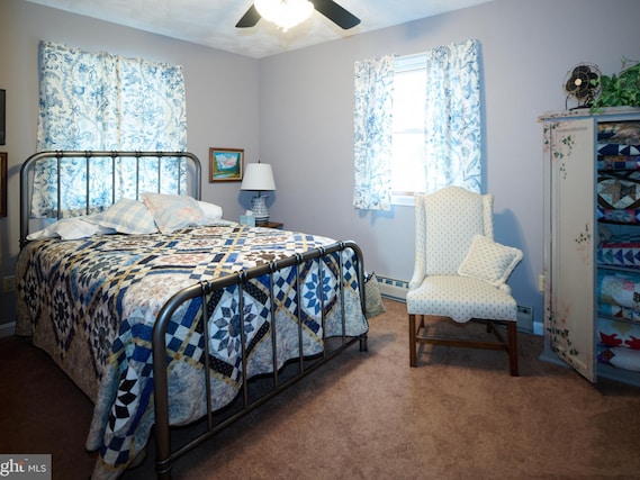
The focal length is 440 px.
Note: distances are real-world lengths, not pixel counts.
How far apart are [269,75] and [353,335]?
3.20 m

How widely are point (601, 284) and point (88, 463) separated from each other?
2.68 metres

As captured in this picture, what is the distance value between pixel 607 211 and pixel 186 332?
2.25 metres

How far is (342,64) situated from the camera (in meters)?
4.10

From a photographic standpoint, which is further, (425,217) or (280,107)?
(280,107)

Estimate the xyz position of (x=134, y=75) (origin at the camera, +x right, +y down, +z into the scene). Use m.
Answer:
(-1.55, -1.37, 3.69)

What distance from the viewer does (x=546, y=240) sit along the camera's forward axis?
2.55m

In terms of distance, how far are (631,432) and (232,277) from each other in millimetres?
1941

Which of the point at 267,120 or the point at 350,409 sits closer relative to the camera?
the point at 350,409

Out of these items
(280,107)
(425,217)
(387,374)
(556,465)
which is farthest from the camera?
(280,107)

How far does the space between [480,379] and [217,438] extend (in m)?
1.48

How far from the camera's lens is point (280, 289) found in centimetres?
223

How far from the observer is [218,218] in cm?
373

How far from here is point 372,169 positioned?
3.87 meters

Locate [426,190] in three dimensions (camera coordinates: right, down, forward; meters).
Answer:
(0.87, -0.40, 3.50)

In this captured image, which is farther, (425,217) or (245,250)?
(425,217)

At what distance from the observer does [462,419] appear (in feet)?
6.86

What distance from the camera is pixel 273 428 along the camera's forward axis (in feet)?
6.74

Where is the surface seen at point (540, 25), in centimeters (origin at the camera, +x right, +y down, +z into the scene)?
(151, -147, 294)

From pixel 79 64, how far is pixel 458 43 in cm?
290

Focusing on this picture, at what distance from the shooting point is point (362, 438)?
6.44 feet

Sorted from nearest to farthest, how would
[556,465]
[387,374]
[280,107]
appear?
[556,465] < [387,374] < [280,107]

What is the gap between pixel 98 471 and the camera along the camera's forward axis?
5.13ft
